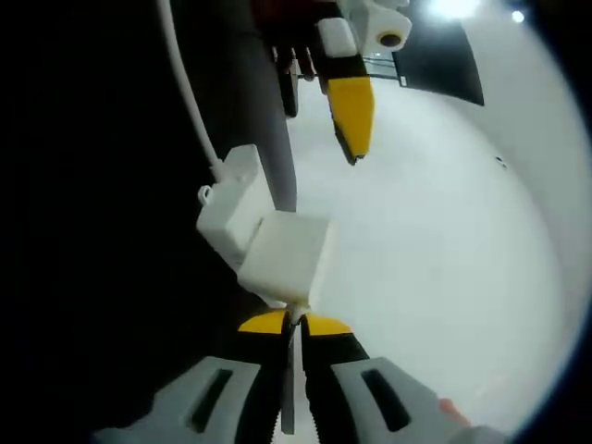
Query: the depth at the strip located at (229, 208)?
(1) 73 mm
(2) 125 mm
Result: (2)
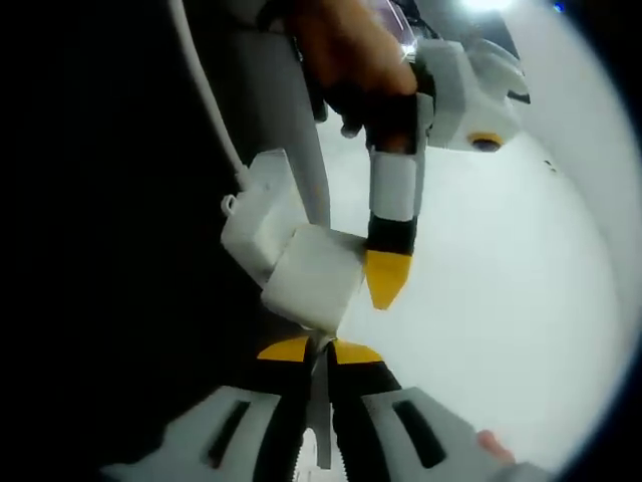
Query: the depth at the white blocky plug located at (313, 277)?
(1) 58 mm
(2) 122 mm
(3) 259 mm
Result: (2)
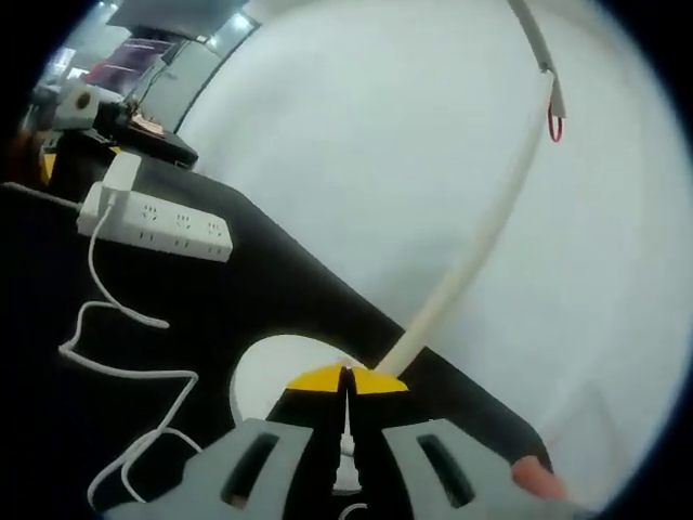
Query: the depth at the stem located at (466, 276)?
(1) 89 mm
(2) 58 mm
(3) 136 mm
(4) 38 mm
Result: (3)
